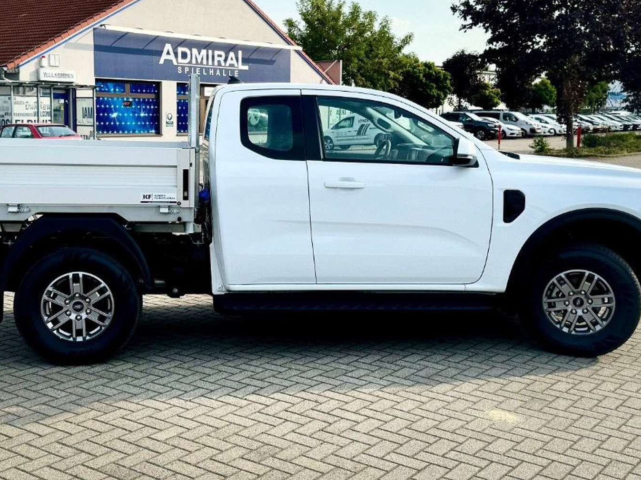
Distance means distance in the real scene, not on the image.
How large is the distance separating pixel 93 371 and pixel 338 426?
6.24 feet

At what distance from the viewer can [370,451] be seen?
5033 millimetres

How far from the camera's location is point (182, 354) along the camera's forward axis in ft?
22.6

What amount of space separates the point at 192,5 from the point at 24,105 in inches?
325

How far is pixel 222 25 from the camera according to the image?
36.6 m

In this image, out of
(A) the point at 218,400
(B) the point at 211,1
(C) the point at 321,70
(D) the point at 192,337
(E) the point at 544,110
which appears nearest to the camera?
(A) the point at 218,400

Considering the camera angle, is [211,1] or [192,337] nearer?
[192,337]

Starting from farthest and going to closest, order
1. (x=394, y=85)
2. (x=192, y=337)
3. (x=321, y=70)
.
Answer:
(x=394, y=85) > (x=321, y=70) > (x=192, y=337)

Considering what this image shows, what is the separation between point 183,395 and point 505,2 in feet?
105

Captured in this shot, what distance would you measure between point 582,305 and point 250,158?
2.63 m

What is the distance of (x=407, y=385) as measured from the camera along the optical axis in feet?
20.4

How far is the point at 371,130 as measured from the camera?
22.0ft

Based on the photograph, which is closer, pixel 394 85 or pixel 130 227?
pixel 130 227

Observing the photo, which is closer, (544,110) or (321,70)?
(321,70)

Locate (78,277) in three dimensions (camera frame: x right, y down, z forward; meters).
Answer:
(-1.64, 0.26, 6.34)

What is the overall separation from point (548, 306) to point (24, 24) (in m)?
30.5

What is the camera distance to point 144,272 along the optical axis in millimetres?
6365

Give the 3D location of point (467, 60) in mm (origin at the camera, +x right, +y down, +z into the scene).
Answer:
(5752, -7084, 37408)

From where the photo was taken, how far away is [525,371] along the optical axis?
6647mm

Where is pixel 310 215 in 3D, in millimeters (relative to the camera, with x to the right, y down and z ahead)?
(-71, -170, 6490)

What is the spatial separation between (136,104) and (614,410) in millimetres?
29889

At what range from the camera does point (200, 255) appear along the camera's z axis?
21.4 feet

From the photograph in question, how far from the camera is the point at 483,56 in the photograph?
1446 inches
